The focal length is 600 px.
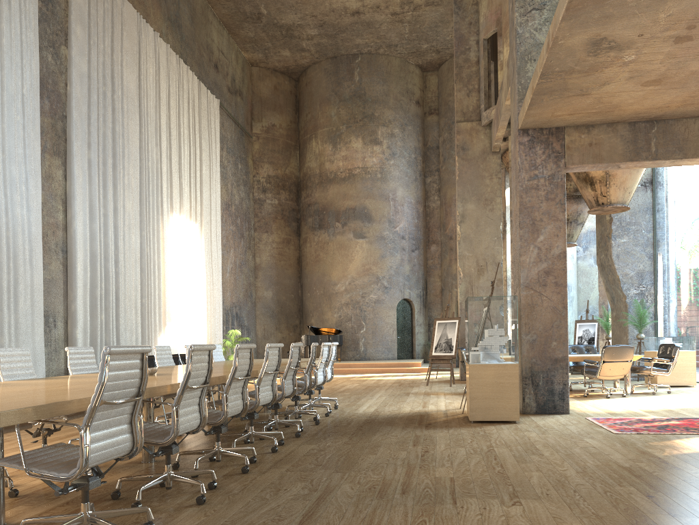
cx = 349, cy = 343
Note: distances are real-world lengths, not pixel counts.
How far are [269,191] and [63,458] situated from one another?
21.1 meters

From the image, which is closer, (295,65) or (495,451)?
(495,451)

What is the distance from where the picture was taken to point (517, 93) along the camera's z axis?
8126mm

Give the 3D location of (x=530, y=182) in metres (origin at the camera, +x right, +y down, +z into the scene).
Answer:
(2.44, -2.17, 8.11)

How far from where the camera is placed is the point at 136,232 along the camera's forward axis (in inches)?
532

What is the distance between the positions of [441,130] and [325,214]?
565 cm

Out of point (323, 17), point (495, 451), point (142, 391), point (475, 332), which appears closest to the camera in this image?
point (142, 391)

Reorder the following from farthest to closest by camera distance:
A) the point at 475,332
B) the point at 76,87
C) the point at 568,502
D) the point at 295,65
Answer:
the point at 475,332 > the point at 295,65 > the point at 76,87 > the point at 568,502

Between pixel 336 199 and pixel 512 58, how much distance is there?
14.1 meters

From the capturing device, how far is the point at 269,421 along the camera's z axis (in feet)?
21.9

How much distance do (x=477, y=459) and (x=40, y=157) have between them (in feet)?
30.4

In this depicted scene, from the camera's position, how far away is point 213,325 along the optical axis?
1802 centimetres

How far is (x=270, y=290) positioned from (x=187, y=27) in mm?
9323

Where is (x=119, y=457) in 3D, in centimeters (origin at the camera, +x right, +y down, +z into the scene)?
(-127, 63, 330)

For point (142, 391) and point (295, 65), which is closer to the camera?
point (142, 391)

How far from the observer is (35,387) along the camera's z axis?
12.9ft

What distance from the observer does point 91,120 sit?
11837 millimetres

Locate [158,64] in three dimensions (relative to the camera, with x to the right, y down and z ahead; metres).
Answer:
(-4.72, -6.87, 14.80)

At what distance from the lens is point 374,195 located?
865 inches

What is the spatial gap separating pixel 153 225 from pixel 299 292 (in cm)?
1012

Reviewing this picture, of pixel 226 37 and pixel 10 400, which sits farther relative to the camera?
pixel 226 37

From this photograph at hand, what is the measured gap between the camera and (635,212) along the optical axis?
551 inches

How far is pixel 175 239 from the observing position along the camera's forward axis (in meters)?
15.6
